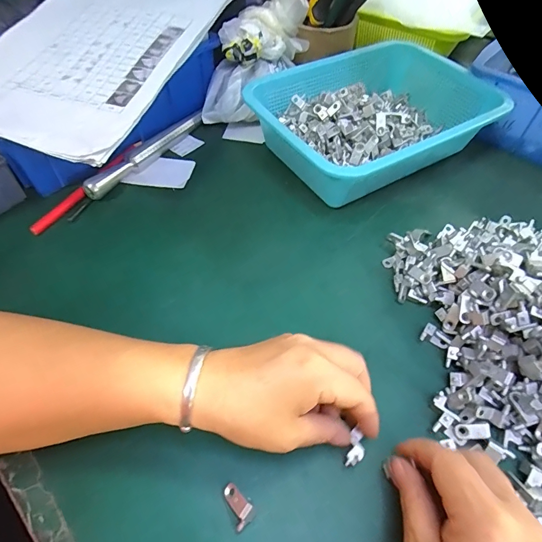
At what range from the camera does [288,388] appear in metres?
0.212

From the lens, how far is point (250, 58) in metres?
0.438

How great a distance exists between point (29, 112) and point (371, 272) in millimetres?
357

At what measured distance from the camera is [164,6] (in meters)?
0.414

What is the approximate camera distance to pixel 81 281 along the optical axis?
0.350 m

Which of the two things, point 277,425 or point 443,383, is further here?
point 443,383

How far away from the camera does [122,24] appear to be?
1.320ft

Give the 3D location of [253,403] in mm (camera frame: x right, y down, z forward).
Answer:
(-10, 75, 210)

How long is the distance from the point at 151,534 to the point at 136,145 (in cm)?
39.3

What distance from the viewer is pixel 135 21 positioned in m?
0.408

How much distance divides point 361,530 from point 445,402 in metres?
0.106

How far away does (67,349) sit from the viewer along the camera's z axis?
23.3 centimetres

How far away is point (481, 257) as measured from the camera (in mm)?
309

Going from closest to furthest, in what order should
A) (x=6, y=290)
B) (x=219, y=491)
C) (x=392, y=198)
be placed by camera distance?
(x=219, y=491)
(x=6, y=290)
(x=392, y=198)

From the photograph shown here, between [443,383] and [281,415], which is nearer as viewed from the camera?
[281,415]

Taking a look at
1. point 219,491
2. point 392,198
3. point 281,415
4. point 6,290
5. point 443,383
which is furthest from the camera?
point 392,198

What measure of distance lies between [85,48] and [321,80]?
0.877 feet

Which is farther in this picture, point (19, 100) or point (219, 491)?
point (19, 100)

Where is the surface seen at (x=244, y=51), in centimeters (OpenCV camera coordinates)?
(-3.1, -25.6, 43.0)

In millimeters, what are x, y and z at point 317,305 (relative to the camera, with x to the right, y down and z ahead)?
(41, 31, 330)

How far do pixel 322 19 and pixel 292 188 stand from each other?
222 mm

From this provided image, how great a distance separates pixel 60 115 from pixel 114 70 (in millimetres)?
72

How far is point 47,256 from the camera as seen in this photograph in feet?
1.198
